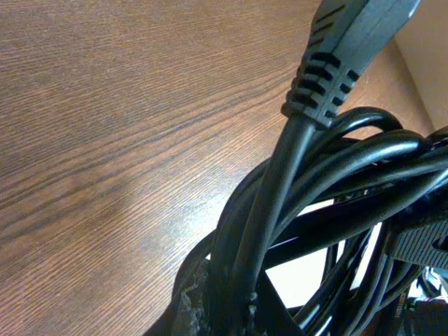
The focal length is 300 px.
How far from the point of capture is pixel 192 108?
0.921 feet

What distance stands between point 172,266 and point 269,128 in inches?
7.29

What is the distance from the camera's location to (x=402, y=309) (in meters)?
0.378

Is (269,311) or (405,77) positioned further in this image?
(405,77)

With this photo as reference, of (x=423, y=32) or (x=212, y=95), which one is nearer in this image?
(x=212, y=95)

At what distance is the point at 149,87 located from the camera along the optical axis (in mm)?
258

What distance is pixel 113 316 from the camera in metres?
0.199

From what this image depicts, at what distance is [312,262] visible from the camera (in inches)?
13.09

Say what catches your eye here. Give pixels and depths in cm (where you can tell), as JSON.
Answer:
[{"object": "ribbed plug", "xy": [345, 38], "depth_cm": 5.7}, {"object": "cables", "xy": [327, 200]}]

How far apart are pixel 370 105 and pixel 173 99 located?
41.2 centimetres

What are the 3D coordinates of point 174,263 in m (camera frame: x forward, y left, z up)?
(0.234, 0.038, -0.073)

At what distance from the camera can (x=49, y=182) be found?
0.195 m

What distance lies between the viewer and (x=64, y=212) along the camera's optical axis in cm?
19.7

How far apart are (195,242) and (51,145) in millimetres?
127

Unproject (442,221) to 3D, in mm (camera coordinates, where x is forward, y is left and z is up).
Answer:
(90, -67, -17)

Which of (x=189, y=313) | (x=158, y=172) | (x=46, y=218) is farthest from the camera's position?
(x=158, y=172)

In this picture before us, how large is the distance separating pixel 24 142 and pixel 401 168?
207 millimetres

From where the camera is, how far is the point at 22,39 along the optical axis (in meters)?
0.206
